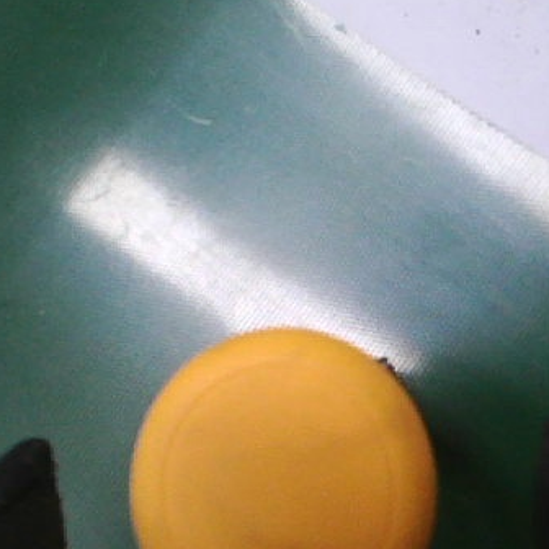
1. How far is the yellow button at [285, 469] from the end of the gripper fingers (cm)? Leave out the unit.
1.0
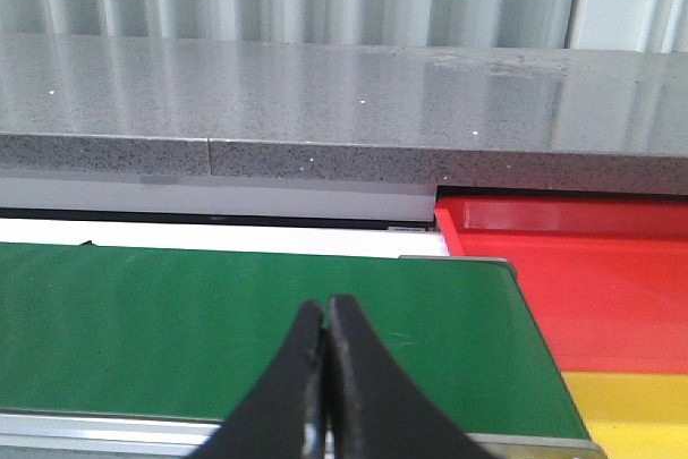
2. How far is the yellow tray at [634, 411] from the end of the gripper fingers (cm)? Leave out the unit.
30.6
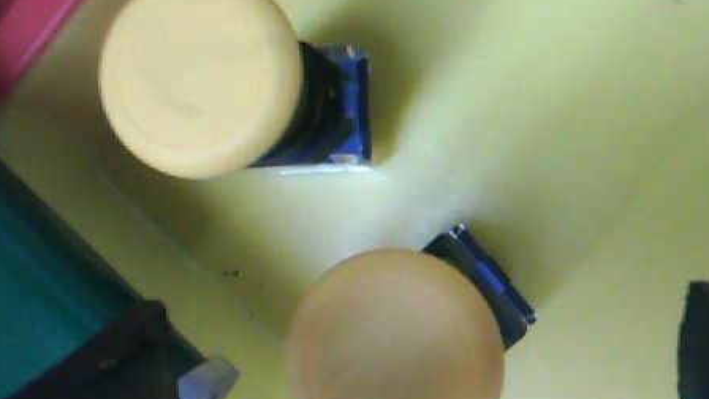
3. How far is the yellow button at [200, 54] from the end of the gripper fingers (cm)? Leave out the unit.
6.9
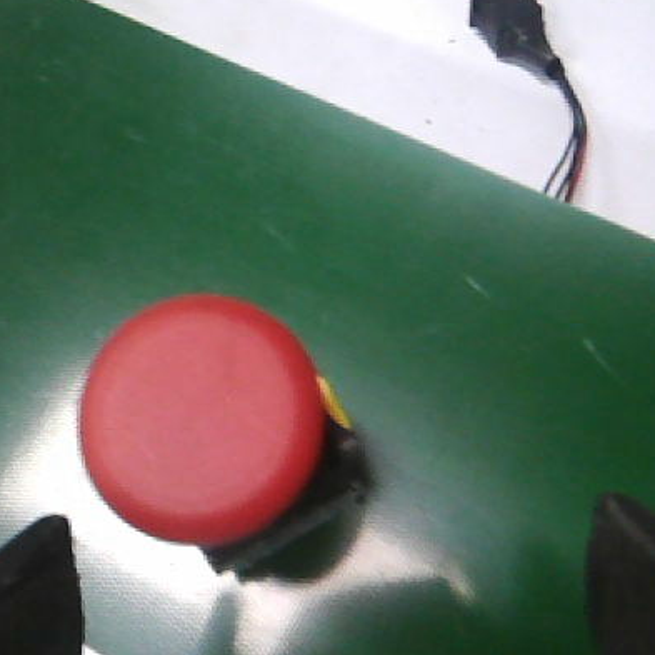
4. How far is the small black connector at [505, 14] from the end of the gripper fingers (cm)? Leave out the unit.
24.5
